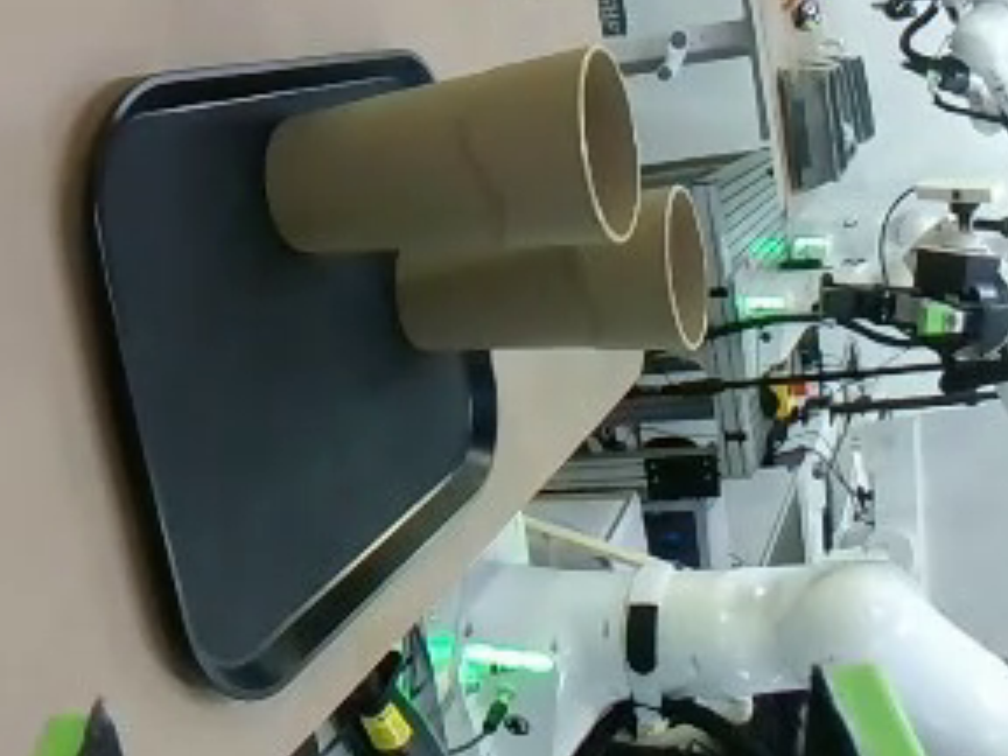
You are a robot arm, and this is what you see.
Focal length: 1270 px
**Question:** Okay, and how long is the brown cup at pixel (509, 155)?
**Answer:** 16.9 cm

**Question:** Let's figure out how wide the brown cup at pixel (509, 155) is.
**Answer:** 7.3 cm

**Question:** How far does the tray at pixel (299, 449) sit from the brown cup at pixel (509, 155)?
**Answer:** 17.4 cm

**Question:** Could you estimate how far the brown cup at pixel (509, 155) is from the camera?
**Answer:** 52.0 cm

